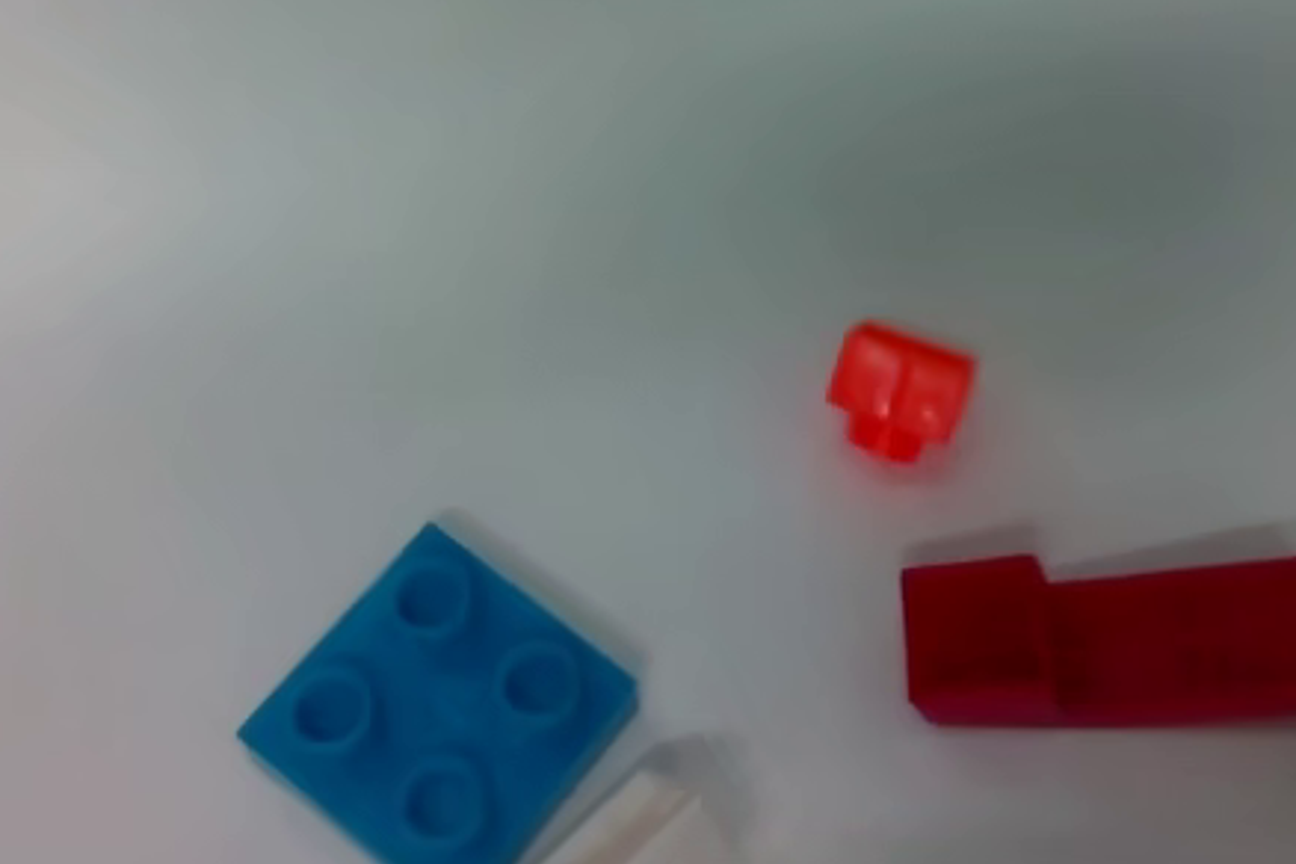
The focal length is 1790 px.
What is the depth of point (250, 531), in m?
0.217
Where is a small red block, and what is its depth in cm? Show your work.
Location: (903, 389)
Edge pixels: (836, 374), (961, 419)
Span in the image = √((961 − 836)² + (419 − 374)²) = 133 px
Actual span ≈ 1.6 cm
Distance = focal length × actual span ÷ span in the image = 1790 × 1.6 ÷ 133 = 21.5 cm
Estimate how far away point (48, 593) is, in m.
0.213
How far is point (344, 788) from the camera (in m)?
0.191
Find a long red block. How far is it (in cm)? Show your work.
Location: (1238, 640)
Edge pixels: (1131, 577), (1132, 725)
Span in the image = √((1132 − 1131)² + (725 − 577)²) = 148 px
Actual span ≈ 1.6 cm
Distance = focal length × actual span ÷ span in the image = 1790 × 1.6 ÷ 148 = 19.4 cm
